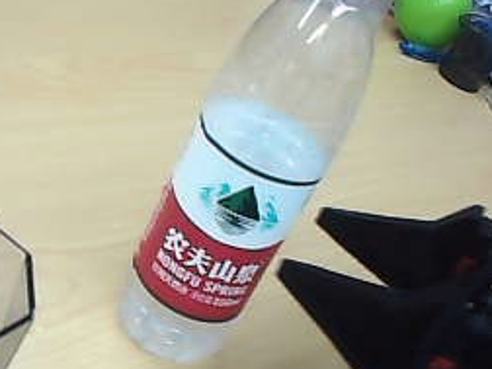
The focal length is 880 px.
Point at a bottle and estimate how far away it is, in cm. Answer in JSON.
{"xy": [287, 92], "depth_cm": 37.7}
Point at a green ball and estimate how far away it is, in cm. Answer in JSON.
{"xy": [430, 4], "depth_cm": 94.9}
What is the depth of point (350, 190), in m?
0.692
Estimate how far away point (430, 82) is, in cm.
94.0
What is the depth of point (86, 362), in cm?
44.5
